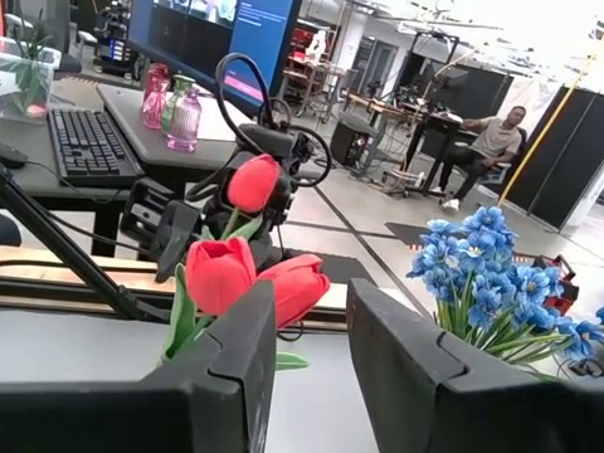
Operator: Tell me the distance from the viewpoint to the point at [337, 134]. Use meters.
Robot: 4.98 m
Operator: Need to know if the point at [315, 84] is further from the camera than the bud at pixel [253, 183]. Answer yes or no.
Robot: Yes
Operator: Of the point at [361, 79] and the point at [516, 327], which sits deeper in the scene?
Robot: The point at [361, 79]
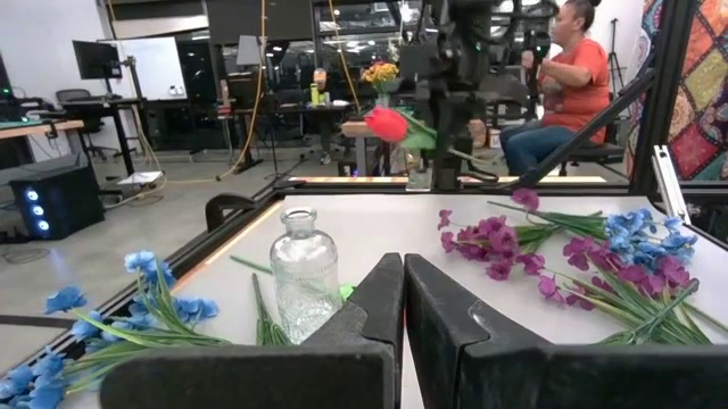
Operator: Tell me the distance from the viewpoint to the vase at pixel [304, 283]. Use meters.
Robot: 0.35 m
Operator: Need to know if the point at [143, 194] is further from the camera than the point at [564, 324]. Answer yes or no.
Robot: Yes
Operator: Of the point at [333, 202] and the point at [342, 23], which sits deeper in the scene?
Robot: The point at [342, 23]
